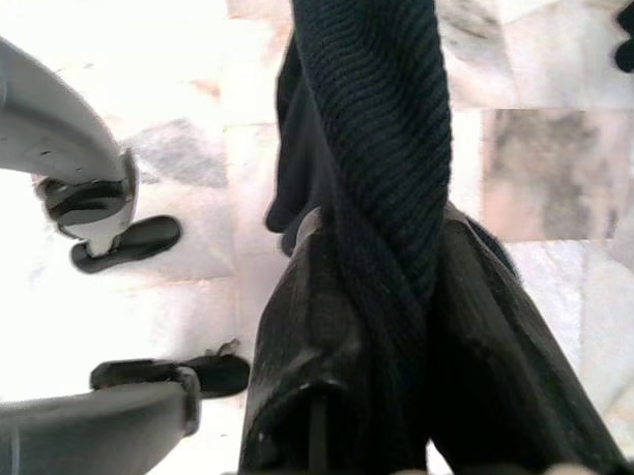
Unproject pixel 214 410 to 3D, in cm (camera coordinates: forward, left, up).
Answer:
(70.0, 17.0, -28.8)

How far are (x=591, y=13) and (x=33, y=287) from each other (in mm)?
1347

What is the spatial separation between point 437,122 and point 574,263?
0.933 meters

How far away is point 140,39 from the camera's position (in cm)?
86.7

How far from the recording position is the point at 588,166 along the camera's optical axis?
0.895 meters

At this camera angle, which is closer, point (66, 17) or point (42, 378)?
point (42, 378)

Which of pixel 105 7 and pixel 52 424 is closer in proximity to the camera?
pixel 52 424

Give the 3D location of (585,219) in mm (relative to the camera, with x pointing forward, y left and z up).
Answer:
(864, -565, 37)

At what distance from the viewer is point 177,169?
798 mm

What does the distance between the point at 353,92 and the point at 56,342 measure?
2.653 feet

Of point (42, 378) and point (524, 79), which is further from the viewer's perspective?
point (524, 79)

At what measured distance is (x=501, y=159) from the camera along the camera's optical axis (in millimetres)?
880

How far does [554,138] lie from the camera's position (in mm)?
903

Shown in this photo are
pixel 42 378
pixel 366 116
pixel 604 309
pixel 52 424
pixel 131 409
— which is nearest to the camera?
pixel 366 116

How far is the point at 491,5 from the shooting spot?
0.979 metres

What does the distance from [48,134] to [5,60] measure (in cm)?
5.8

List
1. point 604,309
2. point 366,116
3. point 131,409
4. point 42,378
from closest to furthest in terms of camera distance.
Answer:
point 366,116 → point 131,409 → point 42,378 → point 604,309

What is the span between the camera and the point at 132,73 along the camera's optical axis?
0.844 meters

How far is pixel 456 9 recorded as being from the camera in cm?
96.8

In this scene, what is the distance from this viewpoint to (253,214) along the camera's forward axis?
787 millimetres

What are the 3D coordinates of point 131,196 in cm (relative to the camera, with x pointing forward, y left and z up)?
(47.0, 20.9, 4.7)

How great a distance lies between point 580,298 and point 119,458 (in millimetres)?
851

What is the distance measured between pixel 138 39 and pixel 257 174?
1.293 feet
